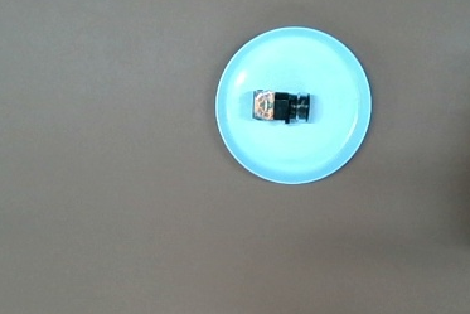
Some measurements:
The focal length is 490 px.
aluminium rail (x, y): Aluminium rail not visible
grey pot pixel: Not visible
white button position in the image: Not in this picture
